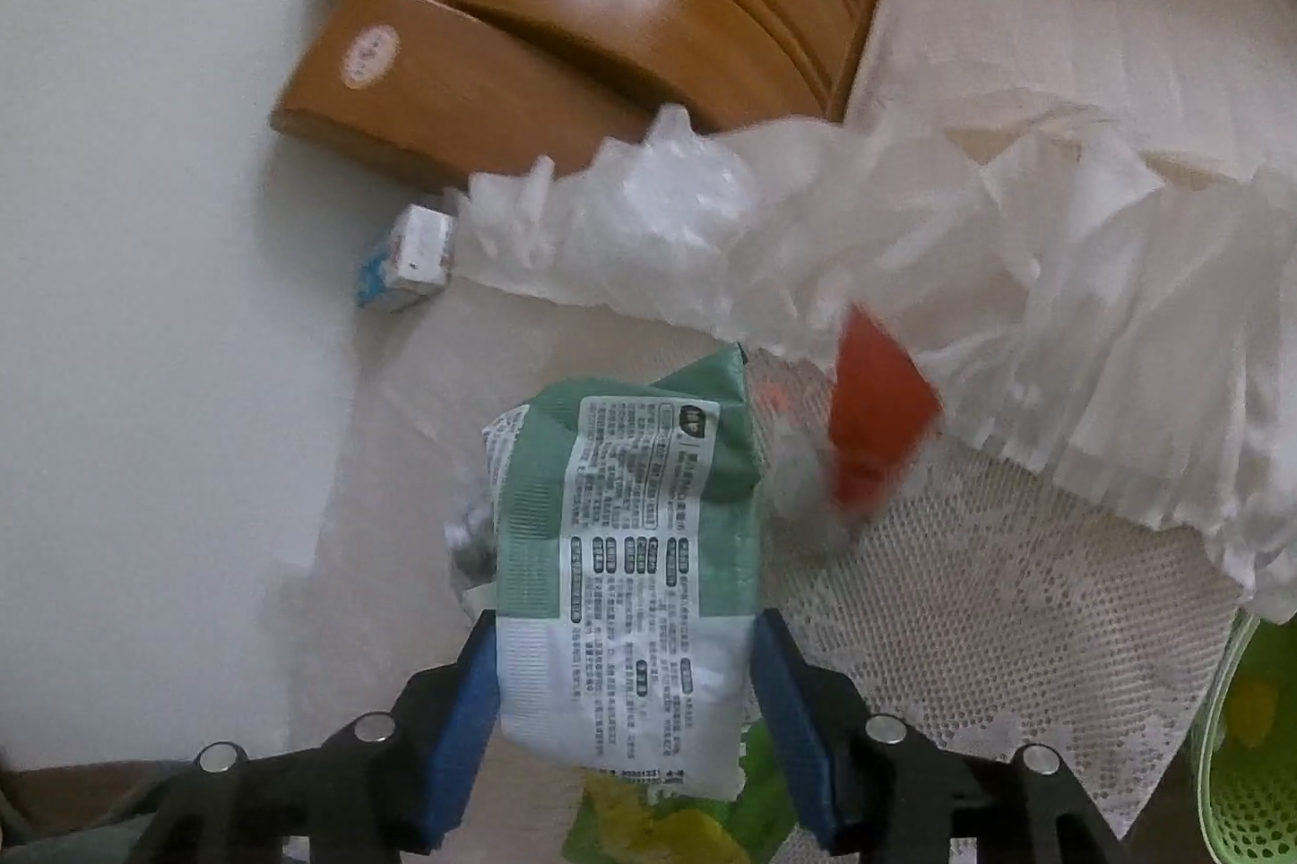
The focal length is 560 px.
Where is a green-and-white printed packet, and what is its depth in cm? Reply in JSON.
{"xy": [630, 577], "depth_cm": 11.1}
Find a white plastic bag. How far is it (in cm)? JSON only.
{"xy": [1033, 254], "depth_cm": 10.5}
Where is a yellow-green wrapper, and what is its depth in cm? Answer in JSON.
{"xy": [675, 837], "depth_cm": 12.8}
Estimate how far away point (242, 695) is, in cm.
47.9
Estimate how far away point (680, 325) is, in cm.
20.5
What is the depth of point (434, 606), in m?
0.30
